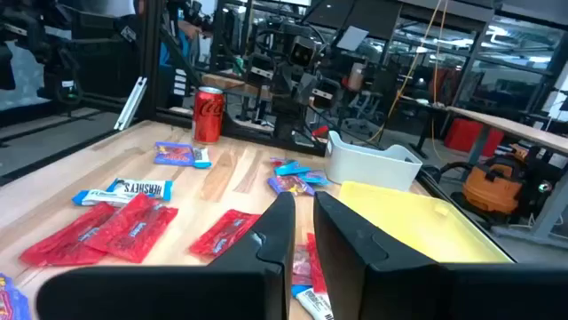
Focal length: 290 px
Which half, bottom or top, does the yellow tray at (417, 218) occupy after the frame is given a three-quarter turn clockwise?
top

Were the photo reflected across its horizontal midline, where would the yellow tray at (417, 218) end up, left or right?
right

